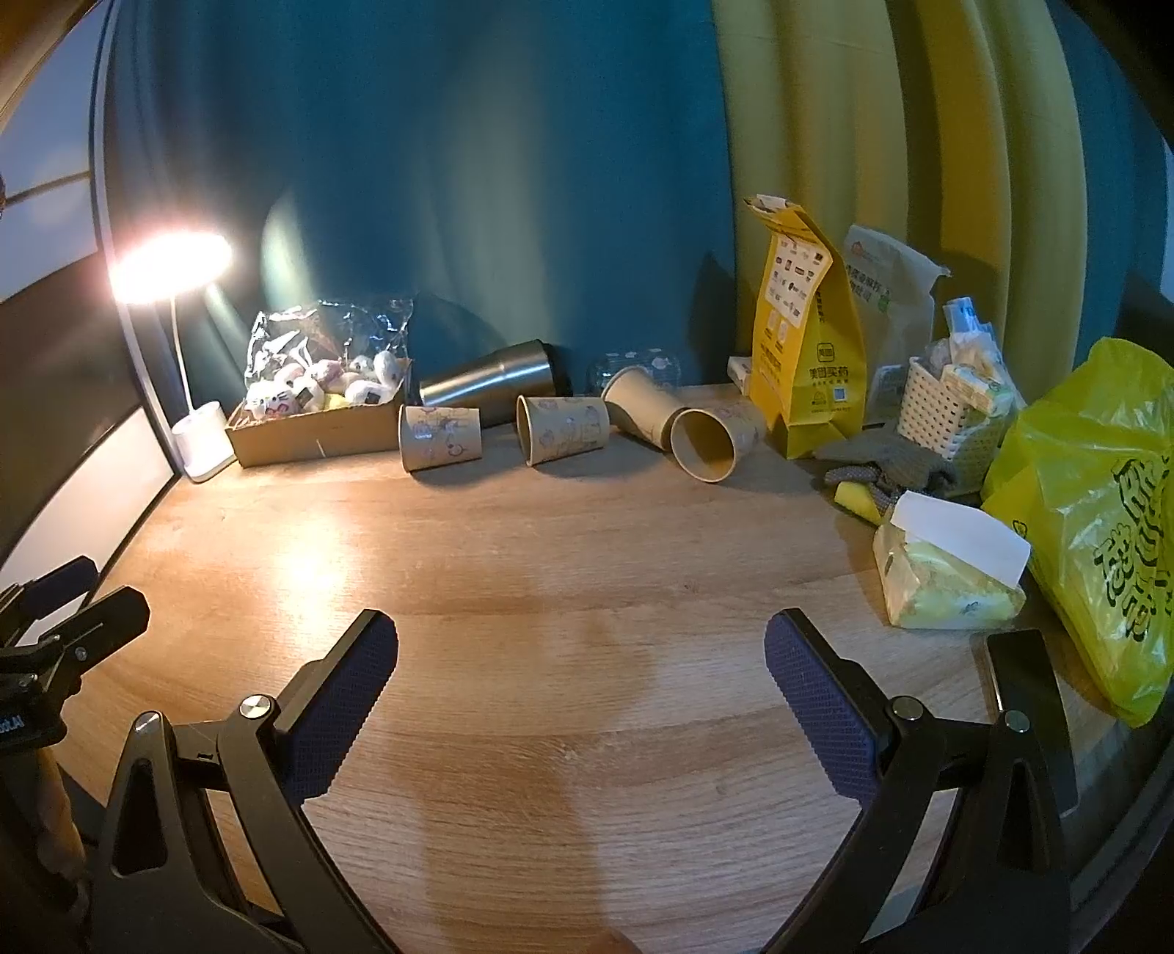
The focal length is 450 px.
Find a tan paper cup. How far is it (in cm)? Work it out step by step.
Location: (556, 428)
Endpoints: (563, 398), (563, 457)
Size in pixels = 457 − 398 = 59 px
Actual size ≈ 5.9 cm
Depth = focal length × actual size / size in pixels = 450 × 5.9 / 59 = 45.0 cm
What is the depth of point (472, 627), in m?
0.30
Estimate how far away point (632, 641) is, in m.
0.29
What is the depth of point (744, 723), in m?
0.23
